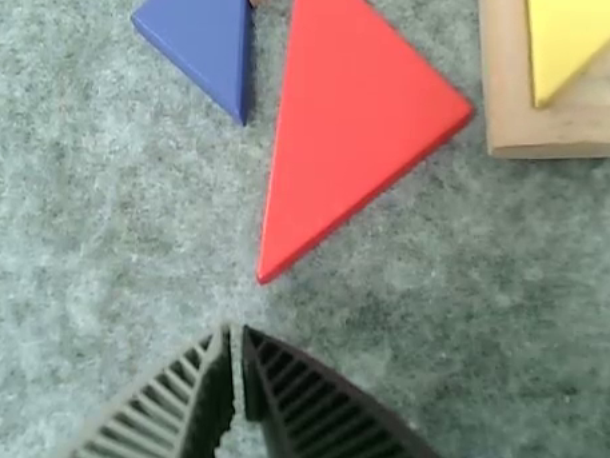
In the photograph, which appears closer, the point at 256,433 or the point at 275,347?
the point at 275,347

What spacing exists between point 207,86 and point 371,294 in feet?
0.234

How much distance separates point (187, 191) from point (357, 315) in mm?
57

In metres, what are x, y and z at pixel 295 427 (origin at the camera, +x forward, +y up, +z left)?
(0.096, -0.032, 0.001)

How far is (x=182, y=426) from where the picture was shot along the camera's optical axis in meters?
0.094

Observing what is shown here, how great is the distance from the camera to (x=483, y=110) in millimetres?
160

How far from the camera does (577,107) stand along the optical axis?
0.484ft

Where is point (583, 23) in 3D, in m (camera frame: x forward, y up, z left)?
(0.151, 0.050, -0.068)

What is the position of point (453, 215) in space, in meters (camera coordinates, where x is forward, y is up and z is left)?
(0.153, 0.003, -0.037)

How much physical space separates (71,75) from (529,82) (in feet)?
0.422

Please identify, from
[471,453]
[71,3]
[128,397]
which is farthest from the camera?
[71,3]

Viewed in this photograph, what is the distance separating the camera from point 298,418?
98 mm

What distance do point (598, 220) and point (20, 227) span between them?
0.153 m

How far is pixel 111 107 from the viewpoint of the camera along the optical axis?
6.92 inches

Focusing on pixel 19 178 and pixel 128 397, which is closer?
pixel 128 397

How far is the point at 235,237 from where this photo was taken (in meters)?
0.160

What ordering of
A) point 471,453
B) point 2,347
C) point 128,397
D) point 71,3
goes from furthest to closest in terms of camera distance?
point 71,3 → point 2,347 → point 471,453 → point 128,397

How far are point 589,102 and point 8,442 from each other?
0.170 meters

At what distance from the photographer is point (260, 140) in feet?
0.546

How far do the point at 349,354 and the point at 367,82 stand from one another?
69mm

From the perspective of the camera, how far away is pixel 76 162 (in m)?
0.173

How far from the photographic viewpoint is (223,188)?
0.164 m

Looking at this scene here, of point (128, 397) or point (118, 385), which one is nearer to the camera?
point (128, 397)
